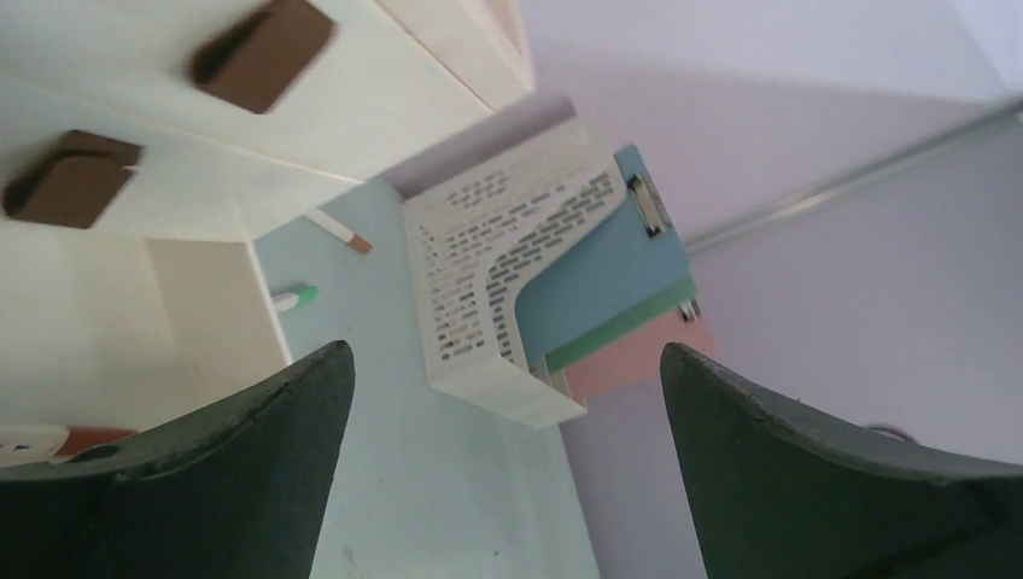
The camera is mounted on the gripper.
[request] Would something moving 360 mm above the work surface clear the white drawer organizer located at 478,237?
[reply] yep
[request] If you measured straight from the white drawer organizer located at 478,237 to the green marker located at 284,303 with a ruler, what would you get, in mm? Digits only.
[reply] 274
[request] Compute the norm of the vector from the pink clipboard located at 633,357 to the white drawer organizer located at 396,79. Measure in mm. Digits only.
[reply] 695
